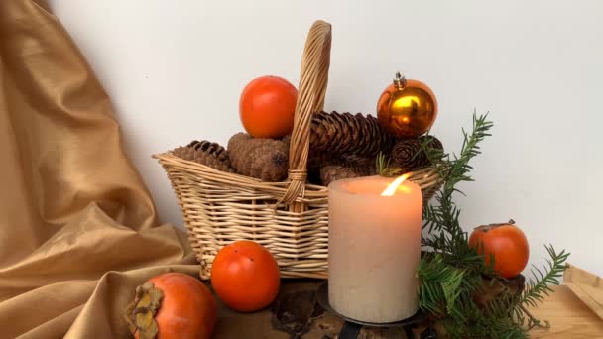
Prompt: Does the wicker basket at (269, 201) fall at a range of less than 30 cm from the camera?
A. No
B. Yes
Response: A

